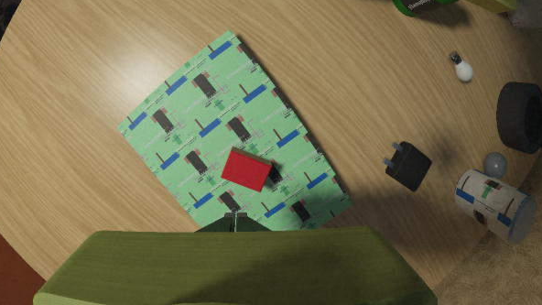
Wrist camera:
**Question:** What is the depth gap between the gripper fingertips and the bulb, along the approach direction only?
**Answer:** 0.105 metres

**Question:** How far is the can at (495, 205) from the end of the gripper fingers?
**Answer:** 0.310 metres

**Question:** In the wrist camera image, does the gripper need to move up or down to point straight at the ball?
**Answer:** up

